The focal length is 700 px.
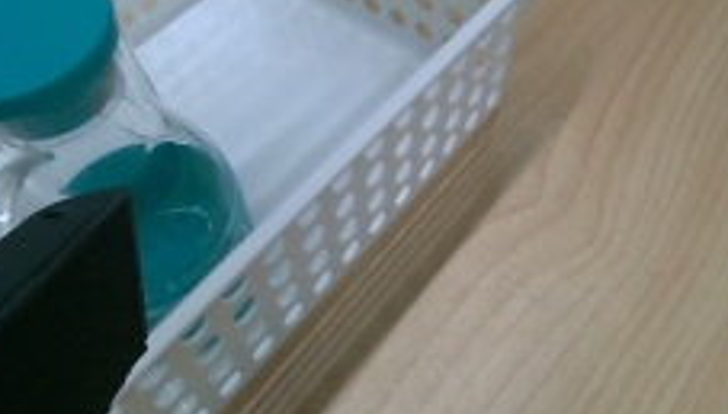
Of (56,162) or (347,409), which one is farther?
(347,409)

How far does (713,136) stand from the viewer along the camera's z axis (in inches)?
10.55

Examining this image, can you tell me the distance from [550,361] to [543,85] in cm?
11.9

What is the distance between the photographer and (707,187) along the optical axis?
0.838ft

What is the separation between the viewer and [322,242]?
0.206m

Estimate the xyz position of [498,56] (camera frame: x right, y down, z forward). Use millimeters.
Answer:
(48, -53, 244)

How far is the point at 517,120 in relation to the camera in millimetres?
278

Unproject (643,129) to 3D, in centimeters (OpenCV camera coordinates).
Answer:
(11.0, -3.1, 27.2)

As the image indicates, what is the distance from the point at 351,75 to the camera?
29.5 cm

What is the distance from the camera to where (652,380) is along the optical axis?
21.9 centimetres

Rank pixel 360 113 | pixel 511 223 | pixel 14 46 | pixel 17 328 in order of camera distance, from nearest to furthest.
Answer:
pixel 17 328 < pixel 14 46 < pixel 511 223 < pixel 360 113

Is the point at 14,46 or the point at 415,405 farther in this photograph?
the point at 415,405

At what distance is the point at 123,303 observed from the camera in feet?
0.294

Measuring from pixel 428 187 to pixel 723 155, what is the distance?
0.114 metres

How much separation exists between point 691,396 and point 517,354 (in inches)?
2.11

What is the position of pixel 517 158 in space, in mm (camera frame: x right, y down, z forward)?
(60, -19, 268)

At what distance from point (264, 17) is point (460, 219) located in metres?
0.138

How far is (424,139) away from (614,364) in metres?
0.094

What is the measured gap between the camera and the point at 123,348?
90 mm

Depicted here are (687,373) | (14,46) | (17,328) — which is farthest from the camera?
(687,373)

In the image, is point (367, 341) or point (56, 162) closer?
point (56, 162)

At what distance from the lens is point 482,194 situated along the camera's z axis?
0.260 metres

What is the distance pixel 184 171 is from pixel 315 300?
0.221 ft
